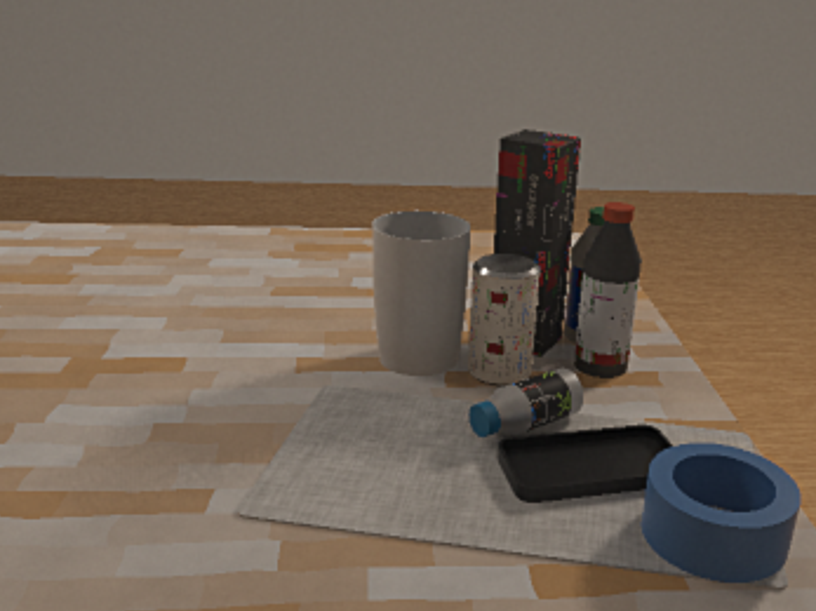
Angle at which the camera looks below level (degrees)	23
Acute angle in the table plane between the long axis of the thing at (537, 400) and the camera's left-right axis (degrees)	33
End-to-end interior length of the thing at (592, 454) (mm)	146
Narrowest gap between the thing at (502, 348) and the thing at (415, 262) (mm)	8
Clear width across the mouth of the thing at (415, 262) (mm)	96
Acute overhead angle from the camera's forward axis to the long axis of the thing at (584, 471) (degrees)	79
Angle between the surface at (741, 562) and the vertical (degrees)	0
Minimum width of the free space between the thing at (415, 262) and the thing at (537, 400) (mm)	107
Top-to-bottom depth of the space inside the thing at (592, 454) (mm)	11
